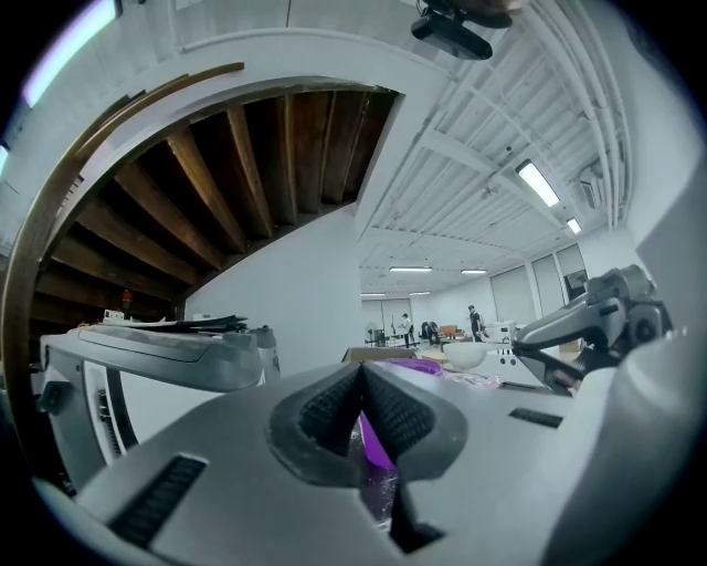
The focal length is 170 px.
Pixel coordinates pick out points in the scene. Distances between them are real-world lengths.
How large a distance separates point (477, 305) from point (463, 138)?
15.477 feet

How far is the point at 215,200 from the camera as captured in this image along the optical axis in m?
0.781

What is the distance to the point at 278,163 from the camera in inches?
34.14

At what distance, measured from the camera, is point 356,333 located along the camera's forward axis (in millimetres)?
1669

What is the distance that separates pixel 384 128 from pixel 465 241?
288.1 cm

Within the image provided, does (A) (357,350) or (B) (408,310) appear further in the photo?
(B) (408,310)

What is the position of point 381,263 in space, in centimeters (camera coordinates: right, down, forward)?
(58.2, -41.9, 404.1)

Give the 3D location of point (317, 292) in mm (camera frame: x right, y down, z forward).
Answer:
(-389, 113, 1585)

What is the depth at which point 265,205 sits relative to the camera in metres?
1.154

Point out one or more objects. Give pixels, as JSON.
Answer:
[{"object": "scoop", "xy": [464, 357]}]

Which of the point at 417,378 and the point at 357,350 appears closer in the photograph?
the point at 417,378

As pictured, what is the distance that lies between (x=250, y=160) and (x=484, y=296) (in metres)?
5.871

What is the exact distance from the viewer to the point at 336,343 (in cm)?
156.8

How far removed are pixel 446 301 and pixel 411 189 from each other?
14.208 ft

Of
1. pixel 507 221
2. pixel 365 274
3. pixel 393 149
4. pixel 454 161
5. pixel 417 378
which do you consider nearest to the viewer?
pixel 417 378

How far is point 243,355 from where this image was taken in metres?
0.342

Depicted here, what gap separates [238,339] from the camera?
0.373 metres

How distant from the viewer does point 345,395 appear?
0.081 metres
